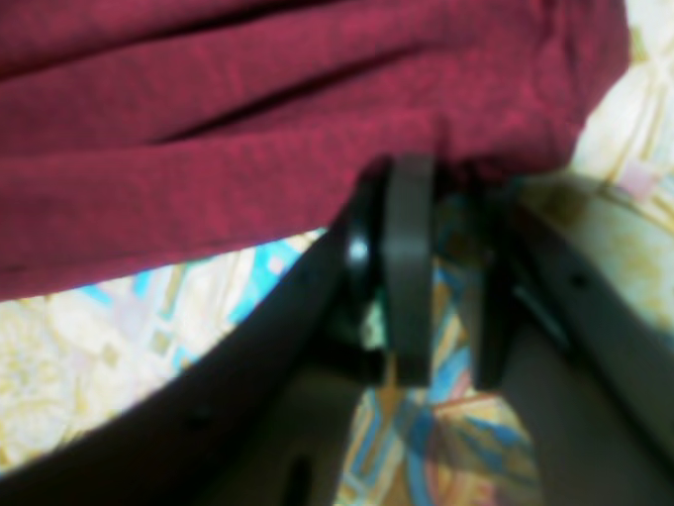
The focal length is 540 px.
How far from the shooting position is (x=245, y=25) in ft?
0.431

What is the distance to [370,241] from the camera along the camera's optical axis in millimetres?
90

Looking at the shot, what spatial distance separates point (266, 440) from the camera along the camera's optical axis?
0.206 feet

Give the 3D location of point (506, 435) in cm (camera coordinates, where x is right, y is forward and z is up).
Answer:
(4.0, 12.5, -4.3)

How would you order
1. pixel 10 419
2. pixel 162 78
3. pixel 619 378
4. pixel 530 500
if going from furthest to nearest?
pixel 10 419
pixel 162 78
pixel 530 500
pixel 619 378

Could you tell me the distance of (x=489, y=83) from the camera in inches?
4.21

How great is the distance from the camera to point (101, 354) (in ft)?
0.625

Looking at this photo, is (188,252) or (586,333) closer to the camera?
(586,333)

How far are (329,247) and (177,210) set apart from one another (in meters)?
0.071

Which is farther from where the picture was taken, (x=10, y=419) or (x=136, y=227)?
(x=10, y=419)

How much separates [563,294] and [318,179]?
0.069m

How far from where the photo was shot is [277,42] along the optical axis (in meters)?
0.127

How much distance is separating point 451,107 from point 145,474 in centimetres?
8.6

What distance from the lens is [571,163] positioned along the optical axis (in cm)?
10.5

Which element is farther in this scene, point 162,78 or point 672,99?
point 162,78

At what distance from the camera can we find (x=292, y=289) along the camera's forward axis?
0.085m

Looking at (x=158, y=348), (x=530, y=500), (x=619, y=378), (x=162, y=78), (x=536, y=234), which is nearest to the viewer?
(x=619, y=378)

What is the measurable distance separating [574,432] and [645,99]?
0.228ft

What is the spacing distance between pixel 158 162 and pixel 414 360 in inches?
3.54

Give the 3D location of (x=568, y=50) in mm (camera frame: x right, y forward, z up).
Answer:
(45, 98, 39)

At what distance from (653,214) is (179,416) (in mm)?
92

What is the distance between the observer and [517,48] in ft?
0.339

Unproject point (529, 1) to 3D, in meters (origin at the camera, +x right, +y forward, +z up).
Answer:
(0.038, 0.100, 0.050)
